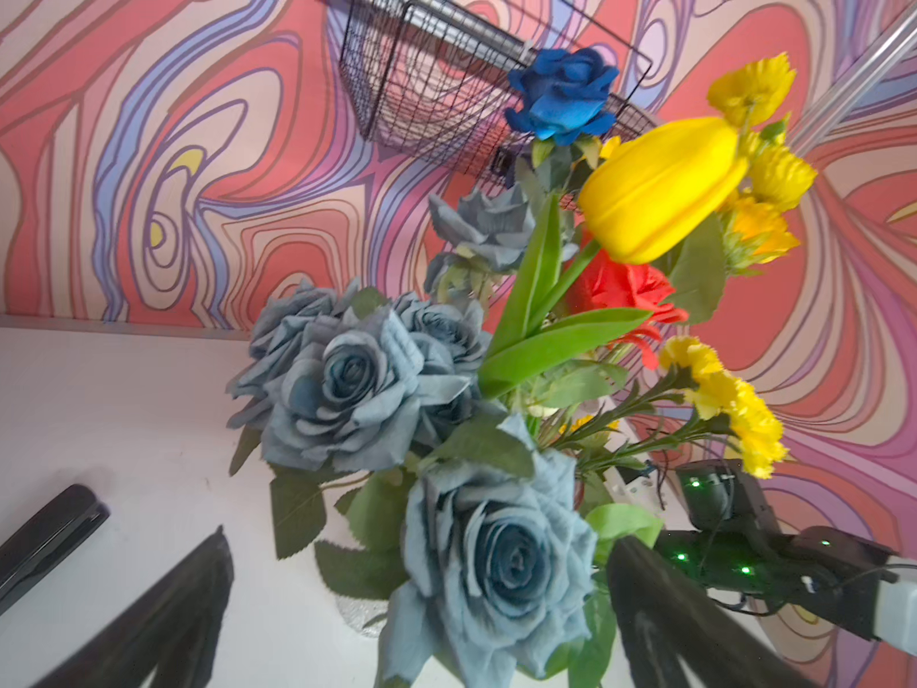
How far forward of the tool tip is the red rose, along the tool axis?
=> 14.2cm
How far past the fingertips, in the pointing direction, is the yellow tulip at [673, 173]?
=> 5.9cm
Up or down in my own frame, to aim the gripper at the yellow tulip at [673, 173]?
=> Up
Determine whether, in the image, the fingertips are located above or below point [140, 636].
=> Above
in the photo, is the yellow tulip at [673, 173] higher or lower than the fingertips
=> Higher
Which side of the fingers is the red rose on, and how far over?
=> Right by 10.9cm
